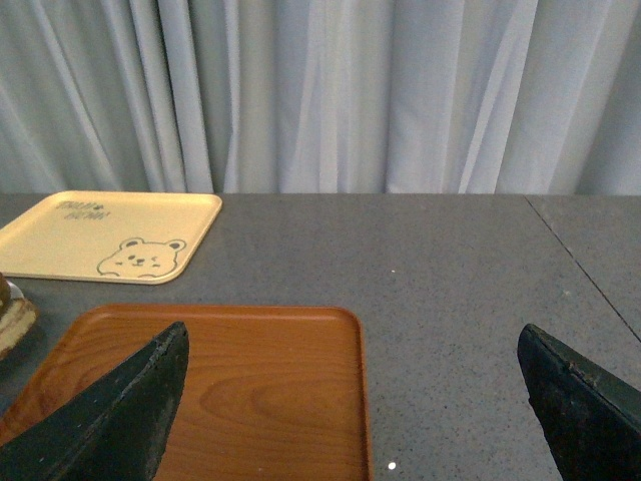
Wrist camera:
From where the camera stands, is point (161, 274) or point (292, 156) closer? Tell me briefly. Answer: Point (161, 274), I think.
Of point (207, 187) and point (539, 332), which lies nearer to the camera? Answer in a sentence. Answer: Pretty sure it's point (539, 332).
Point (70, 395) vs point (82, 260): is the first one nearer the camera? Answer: Yep.
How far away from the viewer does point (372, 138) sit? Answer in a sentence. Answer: It's about 65.5 centimeters away.
